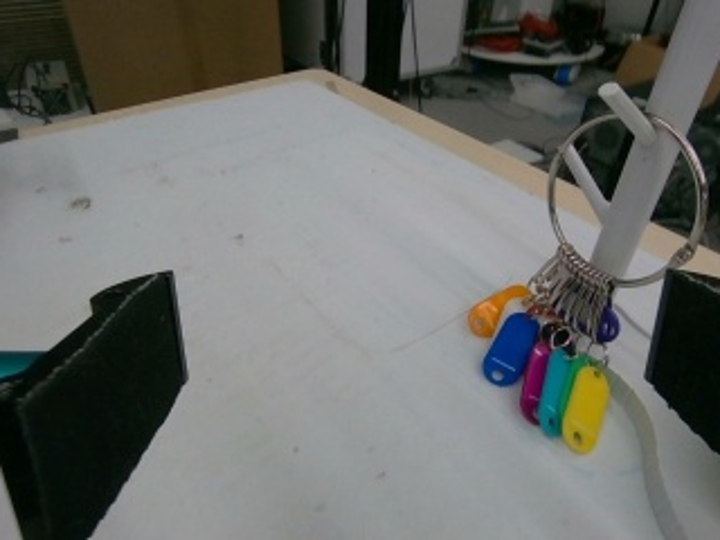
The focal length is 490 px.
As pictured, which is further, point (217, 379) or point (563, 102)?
point (563, 102)

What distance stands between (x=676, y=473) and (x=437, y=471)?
0.108 metres

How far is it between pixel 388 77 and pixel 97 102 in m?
1.100

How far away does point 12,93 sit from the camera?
1968 mm

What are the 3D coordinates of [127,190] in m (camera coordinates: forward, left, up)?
(0.446, 0.213, 0.073)

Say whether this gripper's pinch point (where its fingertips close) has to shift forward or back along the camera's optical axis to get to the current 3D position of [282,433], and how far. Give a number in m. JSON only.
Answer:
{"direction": "forward", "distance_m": 0.140}

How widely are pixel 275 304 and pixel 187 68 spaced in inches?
70.45

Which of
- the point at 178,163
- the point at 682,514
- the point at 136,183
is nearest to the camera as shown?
the point at 682,514

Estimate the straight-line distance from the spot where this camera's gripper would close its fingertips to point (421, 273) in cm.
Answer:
24.5

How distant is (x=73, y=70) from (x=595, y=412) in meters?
2.412

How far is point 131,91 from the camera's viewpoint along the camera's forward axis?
1767 millimetres

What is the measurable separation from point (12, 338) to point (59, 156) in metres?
0.269

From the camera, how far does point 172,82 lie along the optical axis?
1820 mm

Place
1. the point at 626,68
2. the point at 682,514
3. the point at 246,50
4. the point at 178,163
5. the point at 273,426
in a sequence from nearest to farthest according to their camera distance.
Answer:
the point at 682,514, the point at 273,426, the point at 178,163, the point at 246,50, the point at 626,68

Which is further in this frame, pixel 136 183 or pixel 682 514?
pixel 136 183

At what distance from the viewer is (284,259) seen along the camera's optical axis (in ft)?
1.201

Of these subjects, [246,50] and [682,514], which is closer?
[682,514]

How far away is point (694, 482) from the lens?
0.218m

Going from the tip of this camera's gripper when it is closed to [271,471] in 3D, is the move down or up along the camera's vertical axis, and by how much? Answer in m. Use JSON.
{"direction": "down", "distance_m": 0.091}

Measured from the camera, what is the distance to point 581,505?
0.223 metres

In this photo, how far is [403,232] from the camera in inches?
15.57

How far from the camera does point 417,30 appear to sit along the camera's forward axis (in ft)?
7.500

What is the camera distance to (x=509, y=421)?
257 mm

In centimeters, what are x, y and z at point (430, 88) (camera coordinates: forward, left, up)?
(262.0, -38.0, 97.2)

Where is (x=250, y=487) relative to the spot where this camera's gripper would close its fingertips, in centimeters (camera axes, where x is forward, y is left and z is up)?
(11.7, 6.0, -9.6)

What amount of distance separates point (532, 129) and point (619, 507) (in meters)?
2.218

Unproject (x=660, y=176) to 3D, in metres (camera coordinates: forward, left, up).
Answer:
(0.232, -0.143, 0.045)
